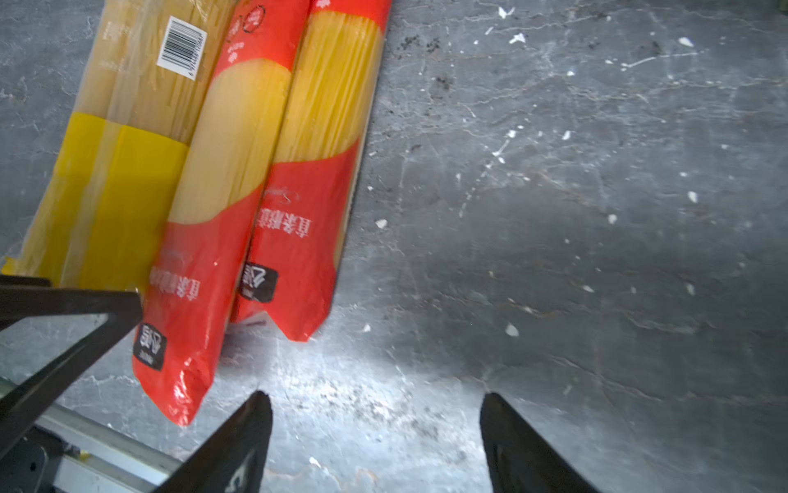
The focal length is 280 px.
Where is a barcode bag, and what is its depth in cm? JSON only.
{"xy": [285, 291], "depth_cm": 17.4}
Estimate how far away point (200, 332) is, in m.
0.162
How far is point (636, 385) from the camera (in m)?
0.171
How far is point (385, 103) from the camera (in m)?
0.217
